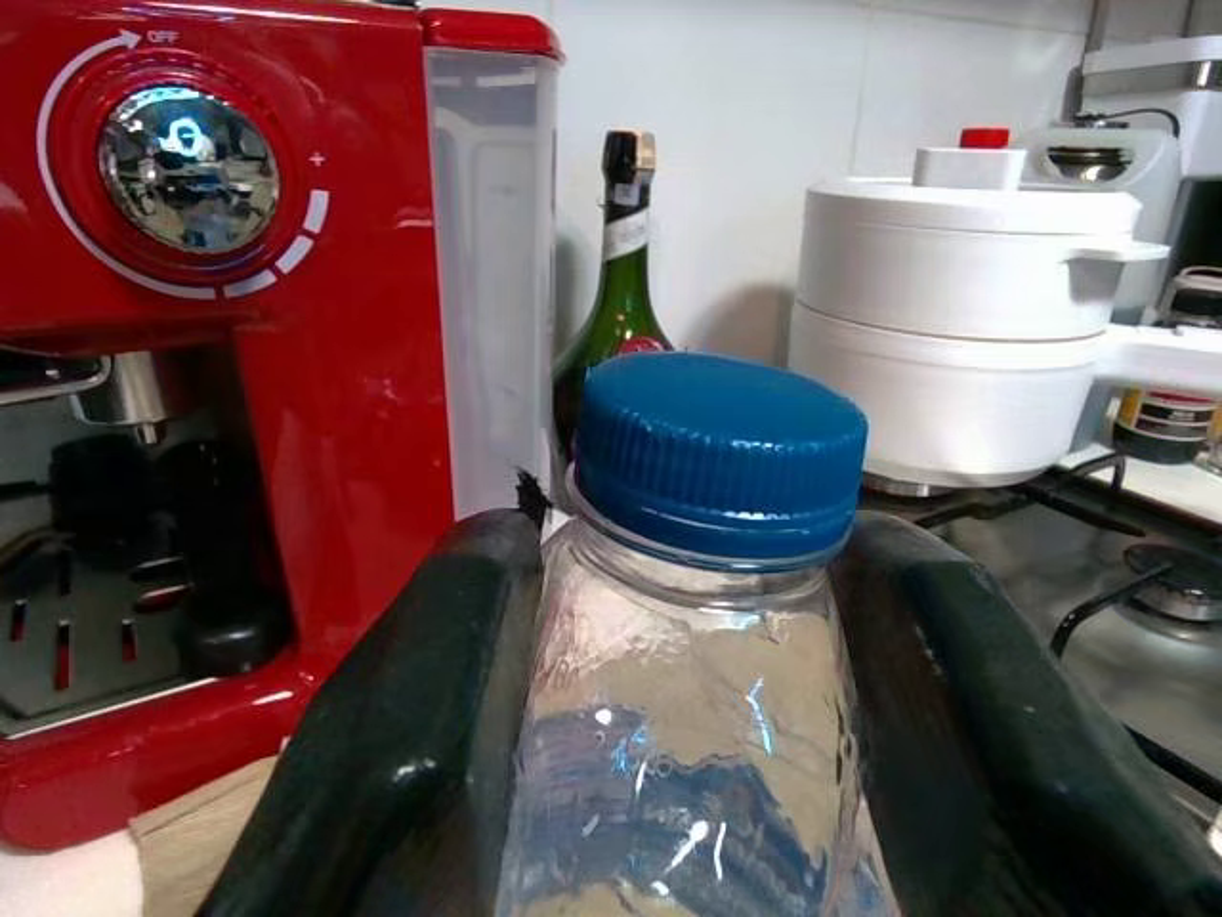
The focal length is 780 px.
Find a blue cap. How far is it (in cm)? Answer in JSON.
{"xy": [716, 457], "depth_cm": 7.0}
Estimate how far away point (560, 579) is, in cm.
8.3
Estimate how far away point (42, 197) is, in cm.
19.3
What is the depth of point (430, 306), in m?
0.26
